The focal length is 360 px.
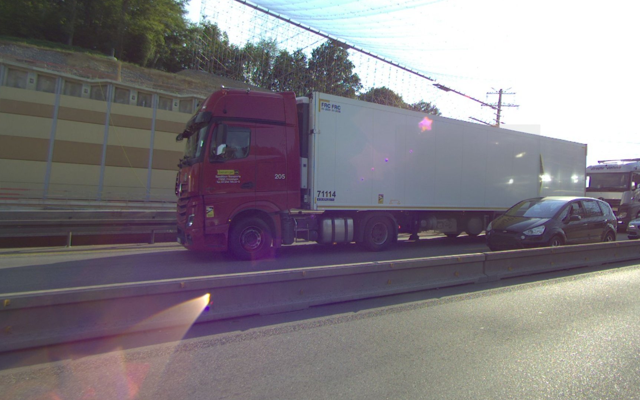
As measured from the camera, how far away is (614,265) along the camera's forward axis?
8.15 metres

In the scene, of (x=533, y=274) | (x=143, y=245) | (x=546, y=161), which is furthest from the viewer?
(x=546, y=161)

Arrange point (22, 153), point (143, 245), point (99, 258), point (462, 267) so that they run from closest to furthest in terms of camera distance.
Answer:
point (462, 267) → point (99, 258) → point (143, 245) → point (22, 153)

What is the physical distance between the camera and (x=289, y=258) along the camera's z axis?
8.38 meters

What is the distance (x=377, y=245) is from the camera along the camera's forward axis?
10287mm

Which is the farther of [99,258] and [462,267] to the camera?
[99,258]

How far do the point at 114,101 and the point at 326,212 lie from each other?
4516cm

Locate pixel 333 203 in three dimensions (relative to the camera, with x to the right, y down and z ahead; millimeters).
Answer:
(344, 86, 9462)

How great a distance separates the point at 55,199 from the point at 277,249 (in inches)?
1510

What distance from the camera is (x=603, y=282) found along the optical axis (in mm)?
6302

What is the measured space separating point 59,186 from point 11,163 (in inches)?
184

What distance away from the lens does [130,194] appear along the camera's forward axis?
45.2 meters

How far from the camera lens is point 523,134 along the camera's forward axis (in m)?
13.5

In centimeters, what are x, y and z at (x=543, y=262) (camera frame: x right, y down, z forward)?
(481, 130, 766)

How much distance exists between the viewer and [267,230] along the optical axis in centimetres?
862

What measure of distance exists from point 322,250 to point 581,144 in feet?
43.4

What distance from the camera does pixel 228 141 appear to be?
28.9 ft

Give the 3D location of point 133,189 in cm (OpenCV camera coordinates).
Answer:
(-2271, -131, 4538)

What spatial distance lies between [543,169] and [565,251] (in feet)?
23.5

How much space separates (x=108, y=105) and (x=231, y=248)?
45.4 metres

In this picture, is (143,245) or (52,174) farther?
(52,174)

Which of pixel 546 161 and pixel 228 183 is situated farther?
pixel 546 161

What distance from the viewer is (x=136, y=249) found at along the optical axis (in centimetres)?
946
